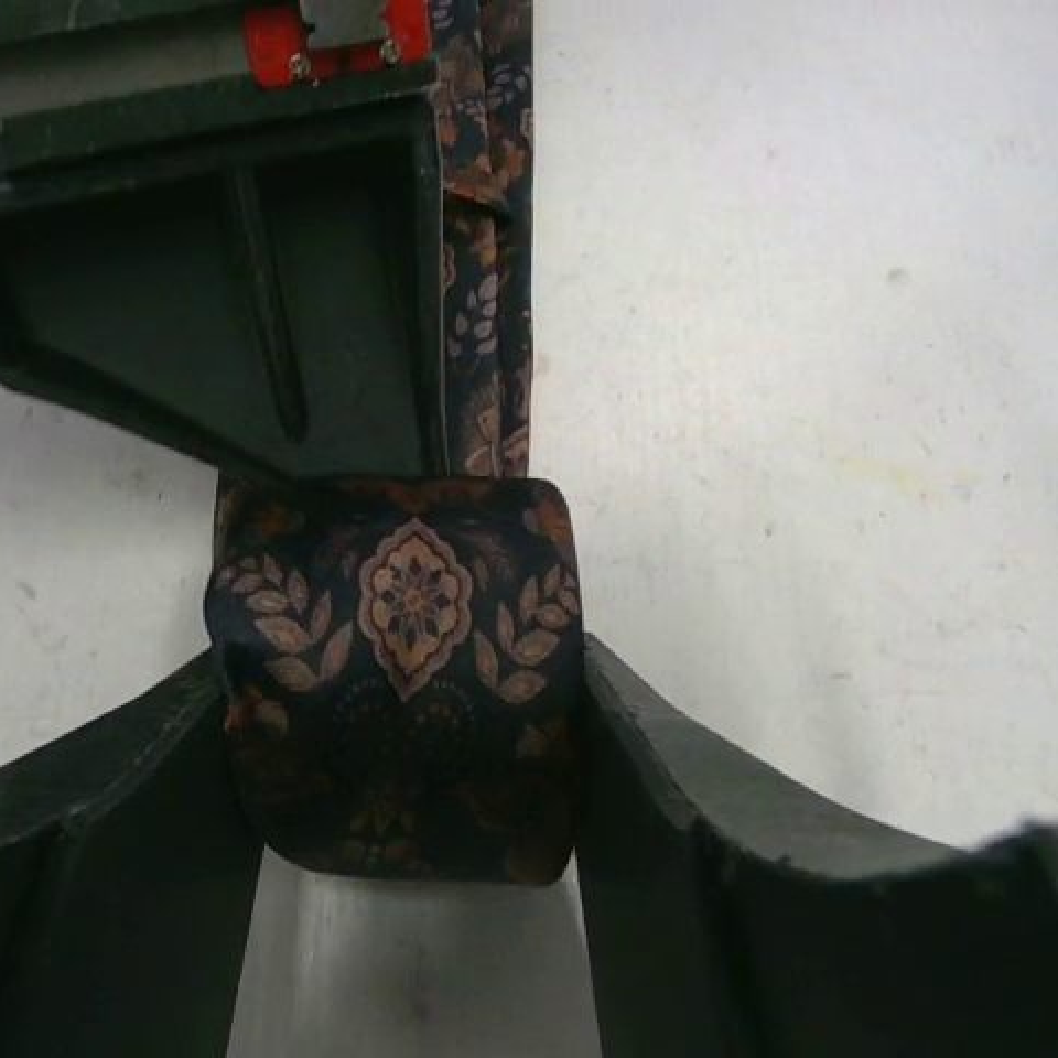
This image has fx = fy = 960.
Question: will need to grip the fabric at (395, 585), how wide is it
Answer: Approx. 1.8 in

